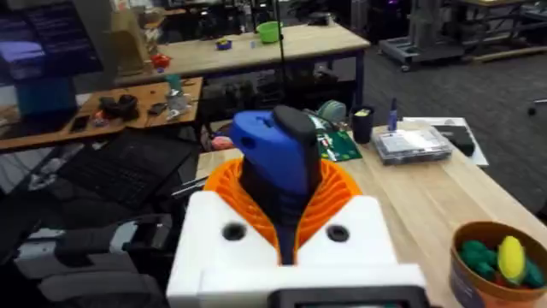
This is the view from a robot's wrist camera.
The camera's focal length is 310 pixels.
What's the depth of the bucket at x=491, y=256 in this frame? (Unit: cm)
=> Close to 51.0 centimetres.
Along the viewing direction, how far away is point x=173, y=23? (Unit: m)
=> 4.761 metres or so.
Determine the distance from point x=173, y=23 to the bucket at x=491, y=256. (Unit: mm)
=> Best guess: 5119 millimetres.
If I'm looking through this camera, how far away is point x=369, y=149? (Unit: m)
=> Its depth is about 0.956 metres.
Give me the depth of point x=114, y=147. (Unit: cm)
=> About 115.1 centimetres.
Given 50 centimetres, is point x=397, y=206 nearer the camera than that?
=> nope
